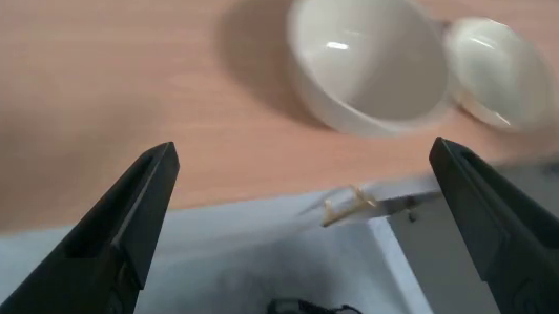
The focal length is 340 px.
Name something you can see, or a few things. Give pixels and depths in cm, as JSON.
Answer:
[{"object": "bowl", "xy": [372, 68], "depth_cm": 31.1}, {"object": "dish", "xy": [501, 70], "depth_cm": 37.8}]

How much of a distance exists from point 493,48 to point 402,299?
2.985 ft

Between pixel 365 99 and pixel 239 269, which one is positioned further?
pixel 239 269

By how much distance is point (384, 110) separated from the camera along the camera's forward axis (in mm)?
282

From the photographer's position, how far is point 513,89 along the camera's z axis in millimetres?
369

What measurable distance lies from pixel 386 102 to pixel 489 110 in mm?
116

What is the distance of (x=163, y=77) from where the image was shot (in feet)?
0.787

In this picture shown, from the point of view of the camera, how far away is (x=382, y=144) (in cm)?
27.5

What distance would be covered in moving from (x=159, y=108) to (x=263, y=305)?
836 millimetres

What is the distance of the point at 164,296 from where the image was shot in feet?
2.848

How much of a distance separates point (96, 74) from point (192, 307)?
0.799m

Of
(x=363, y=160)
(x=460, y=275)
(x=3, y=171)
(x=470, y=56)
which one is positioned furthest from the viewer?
(x=460, y=275)

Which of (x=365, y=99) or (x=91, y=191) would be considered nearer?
(x=91, y=191)

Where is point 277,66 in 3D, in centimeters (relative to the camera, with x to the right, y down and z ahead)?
(-0.1, -7.2, 27.7)

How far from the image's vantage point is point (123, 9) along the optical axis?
256 millimetres

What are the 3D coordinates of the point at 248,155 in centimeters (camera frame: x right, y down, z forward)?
(-2.1, 0.0, 23.3)

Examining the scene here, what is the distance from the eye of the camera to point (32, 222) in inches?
6.98

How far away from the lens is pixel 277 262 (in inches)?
38.73
